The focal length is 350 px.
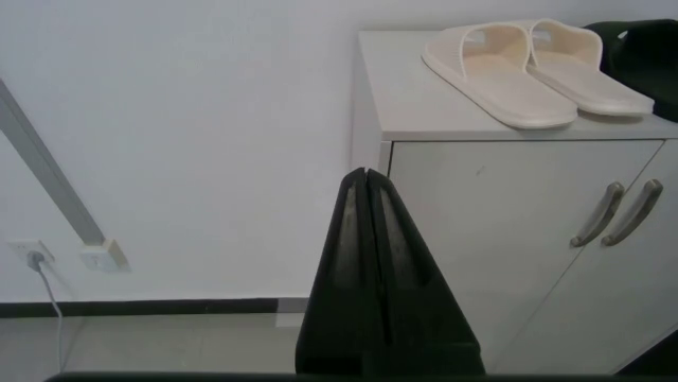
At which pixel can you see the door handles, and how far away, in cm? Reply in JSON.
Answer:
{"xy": [607, 215], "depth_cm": 33.8}

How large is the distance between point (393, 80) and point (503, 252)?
22.4 cm

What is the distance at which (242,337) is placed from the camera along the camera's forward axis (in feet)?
2.69

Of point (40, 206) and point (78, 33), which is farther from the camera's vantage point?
point (40, 206)

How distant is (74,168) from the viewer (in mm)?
574

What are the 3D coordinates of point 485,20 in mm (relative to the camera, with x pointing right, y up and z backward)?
(205, 239, -469)

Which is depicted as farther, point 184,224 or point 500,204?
point 184,224

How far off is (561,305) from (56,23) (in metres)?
0.77

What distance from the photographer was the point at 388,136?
0.27 meters

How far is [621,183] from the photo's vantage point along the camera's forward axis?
0.33 m

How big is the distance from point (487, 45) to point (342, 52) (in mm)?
213

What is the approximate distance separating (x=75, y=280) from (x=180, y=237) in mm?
297

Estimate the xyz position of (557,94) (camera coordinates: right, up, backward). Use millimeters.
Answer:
(181, 82, -279)

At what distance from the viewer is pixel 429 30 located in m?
0.47

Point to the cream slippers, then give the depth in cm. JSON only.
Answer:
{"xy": [535, 69], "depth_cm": 31.0}

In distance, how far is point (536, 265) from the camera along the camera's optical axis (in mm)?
405

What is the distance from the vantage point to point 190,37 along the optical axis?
0.46 metres

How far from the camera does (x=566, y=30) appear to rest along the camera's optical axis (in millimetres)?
334

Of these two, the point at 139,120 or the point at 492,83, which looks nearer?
the point at 492,83

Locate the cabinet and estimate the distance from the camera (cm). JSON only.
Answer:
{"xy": [487, 202], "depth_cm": 32.7}
